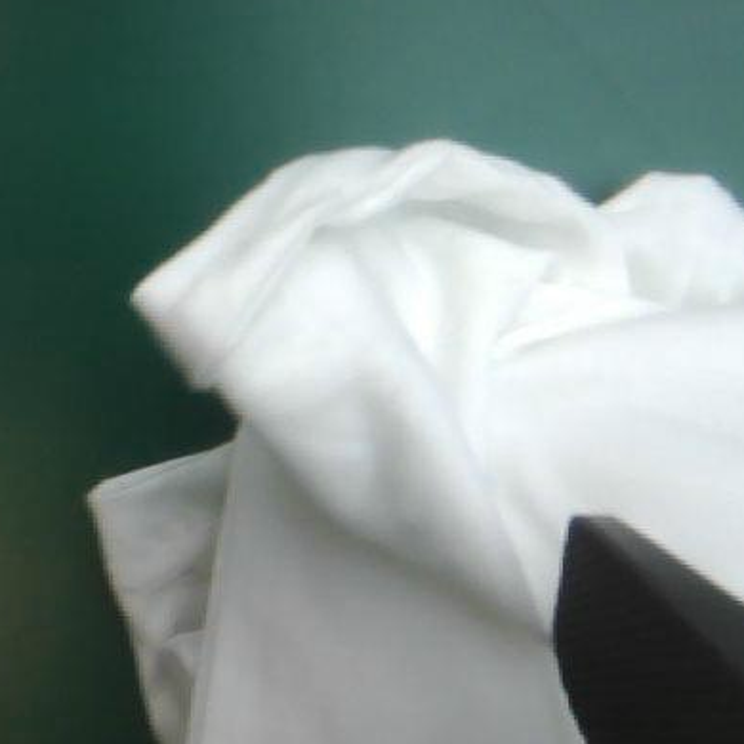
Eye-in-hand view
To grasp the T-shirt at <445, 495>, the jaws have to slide right.
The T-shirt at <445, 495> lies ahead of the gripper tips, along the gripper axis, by 3 cm.
